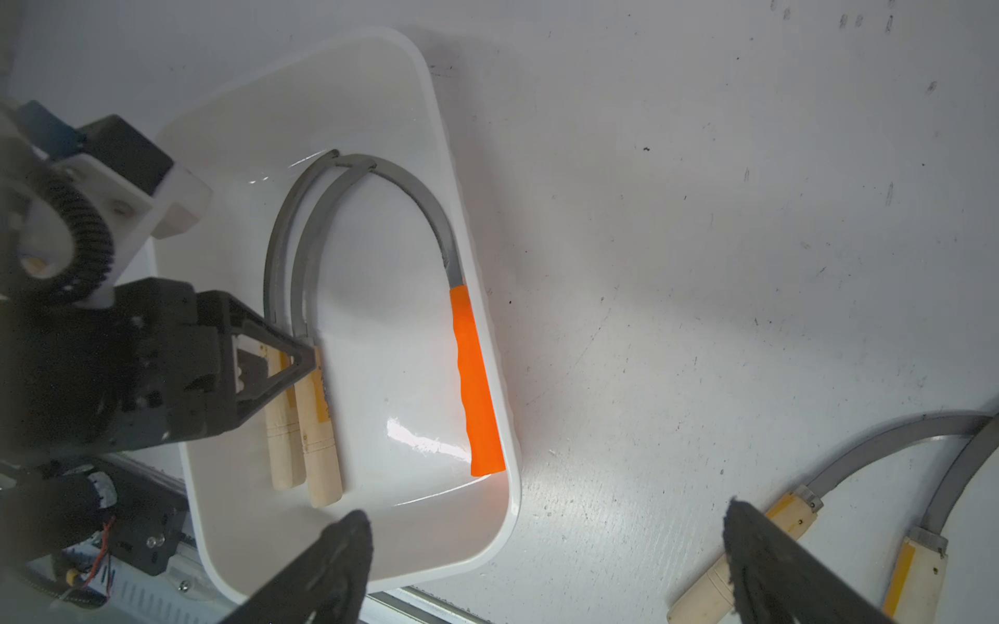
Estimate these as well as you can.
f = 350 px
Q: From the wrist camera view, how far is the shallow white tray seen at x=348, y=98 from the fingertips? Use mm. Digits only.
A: 322
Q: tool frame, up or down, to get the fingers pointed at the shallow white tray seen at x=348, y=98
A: up
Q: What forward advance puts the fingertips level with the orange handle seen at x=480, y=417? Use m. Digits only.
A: 0.150
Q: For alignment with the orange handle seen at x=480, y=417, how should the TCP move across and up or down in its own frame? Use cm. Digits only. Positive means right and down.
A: (-3.1, 9.6)
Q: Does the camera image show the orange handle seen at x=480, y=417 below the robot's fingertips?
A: no
